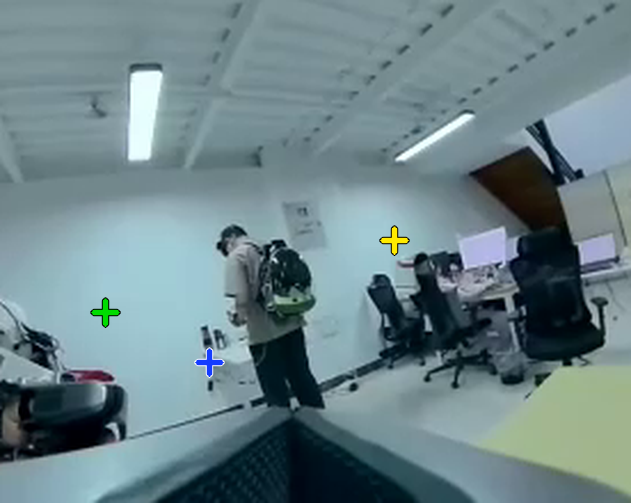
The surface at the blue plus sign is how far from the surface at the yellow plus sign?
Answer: 2.87 metres.
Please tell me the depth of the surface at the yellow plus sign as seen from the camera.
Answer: 4.71 metres.
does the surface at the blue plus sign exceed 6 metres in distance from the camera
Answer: No.
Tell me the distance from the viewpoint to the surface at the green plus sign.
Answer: 2.89 metres.
